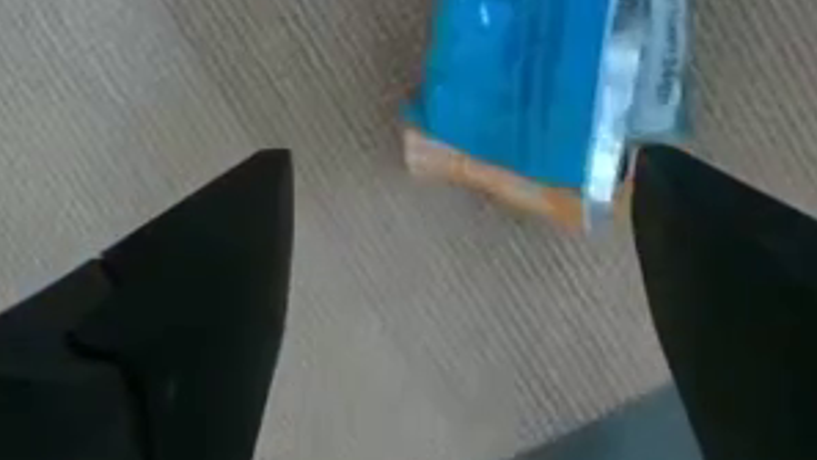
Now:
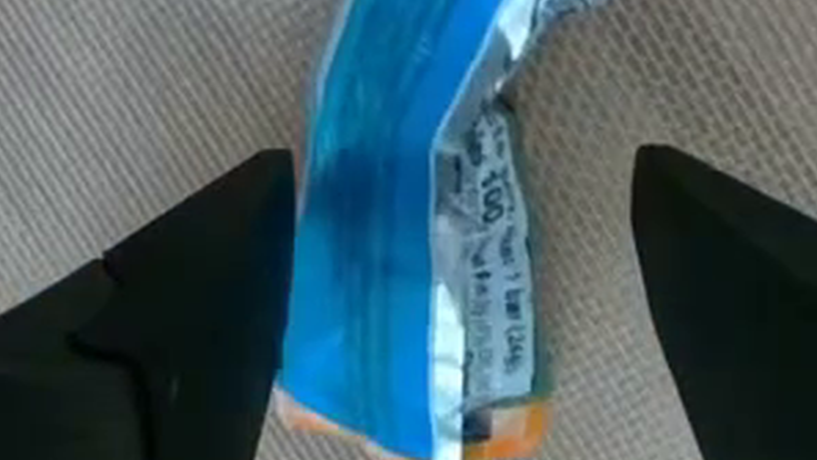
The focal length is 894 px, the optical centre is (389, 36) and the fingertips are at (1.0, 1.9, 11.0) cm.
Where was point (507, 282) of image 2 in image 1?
[663, 3]
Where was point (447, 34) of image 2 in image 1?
out of view
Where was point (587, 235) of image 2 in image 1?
out of view
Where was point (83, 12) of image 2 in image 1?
out of view
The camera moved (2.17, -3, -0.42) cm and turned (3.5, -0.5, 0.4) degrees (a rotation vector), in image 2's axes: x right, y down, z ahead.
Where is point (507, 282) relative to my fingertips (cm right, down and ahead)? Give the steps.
In image 1: (663, 3)
Lens distortion: small
Corrected for the turn = (663, 3) rotated by (-3.5, 0.5, -0.4) degrees = (671, 56)
Shift in y = 56 − 282 = -226 px
Pixels from centre = 56 − 36 = 20 px
Depth = (focal length × move down − pixels from centre × move ahead) ÷ shift = (894 × (-3) − 20 × (-0.42)) ÷ (-226) = (-2682 − (-8.4)) ÷ (-226) = -2673.6 ÷ (-226) = 11.8 cm
Right of the camera = (x − centre x) × depth ÷ focal length = (507 − 389) × 11.8 ÷ 894 = 1.6 cm
Down from the camera = (y − centre y) × depth ÷ focal length = (282 − 36) × 11.8 ÷ 894 = 3.2 cm
From the fingertips = (right, down, depth) − fingertips = (1.6, 3.2, 11.8) − (1.0, 1.9, 11.0) = (0.6, 1.3, 0.8) cm
Between the fingers? maybe
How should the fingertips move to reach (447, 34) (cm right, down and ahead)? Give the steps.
In image 1: out of view, so can't triangulate
Estimated depth ≈ 10.4 cm
Right of the camera = (x − centre x) × depth ÷ focal length = (447 − 389) × 10.4 ÷ 894 = 0.7 cm
Down from the camera = (y − centre y) × depth ÷ focal length = (34 − 36) × 10.4 ÷ 894 = 0.0 cm
From the fingertips = (right, down, depth) − fingertips = (0.7, 0.0, 10.4) − (1.0, 1.9, 11.0) = (-0.3, -1.9, -0.6) cm
Between the fingers? no
